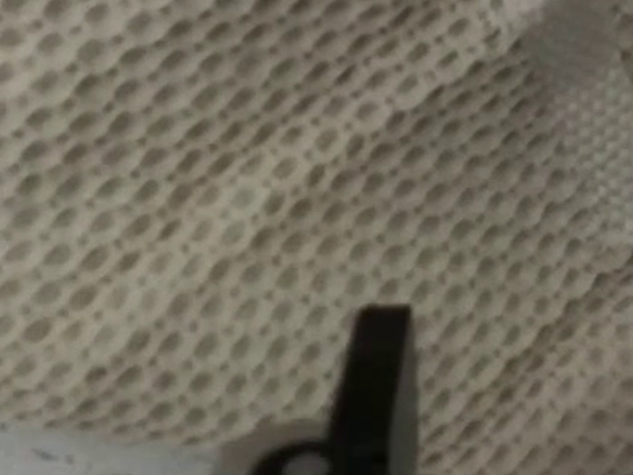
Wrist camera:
Operator: What distance is the point at (446, 421) from the camera at?
Robot: Around 19.4 cm.
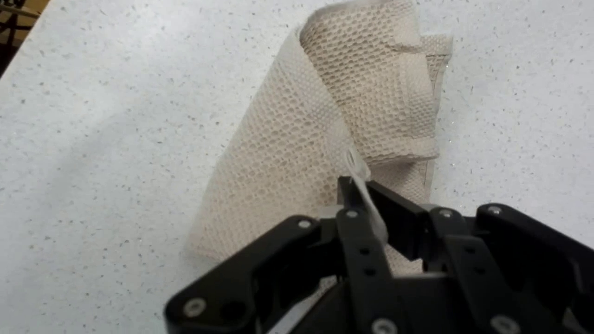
Operator: What distance is the point at (127, 25) from the camera at?
Robot: Around 22.5 cm.
